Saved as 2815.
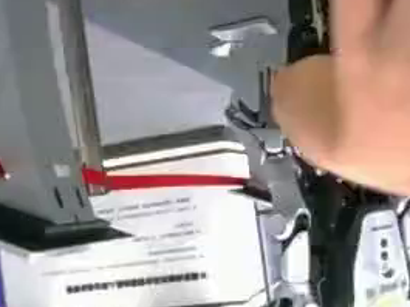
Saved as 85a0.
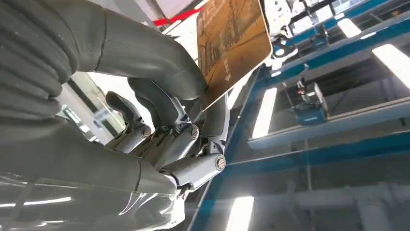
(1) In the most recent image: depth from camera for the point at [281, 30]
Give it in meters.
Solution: 1.85 m
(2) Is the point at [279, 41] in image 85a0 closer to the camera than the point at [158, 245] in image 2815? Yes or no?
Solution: yes
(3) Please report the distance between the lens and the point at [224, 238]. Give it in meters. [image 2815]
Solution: 8.33 m
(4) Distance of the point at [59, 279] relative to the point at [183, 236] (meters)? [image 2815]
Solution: 1.94 m
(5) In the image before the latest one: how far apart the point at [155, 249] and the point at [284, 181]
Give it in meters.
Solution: 6.74 m
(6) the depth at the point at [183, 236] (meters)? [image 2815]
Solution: 8.54 m
